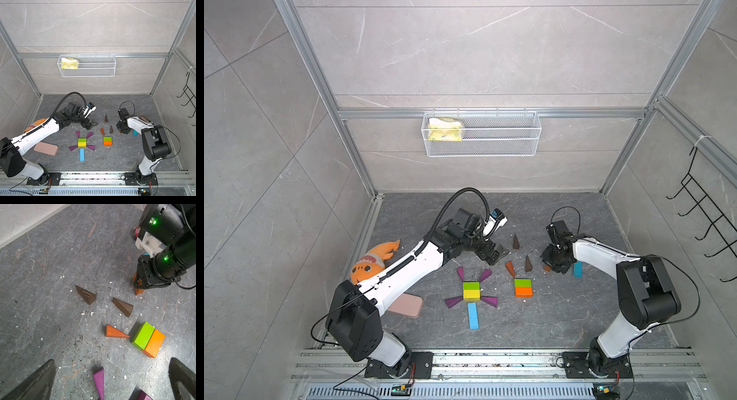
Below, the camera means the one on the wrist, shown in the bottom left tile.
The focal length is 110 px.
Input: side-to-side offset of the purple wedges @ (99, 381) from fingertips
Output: Left: 2.6 centimeters.
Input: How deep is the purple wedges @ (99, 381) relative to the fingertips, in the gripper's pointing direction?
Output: 7.9 centimeters.
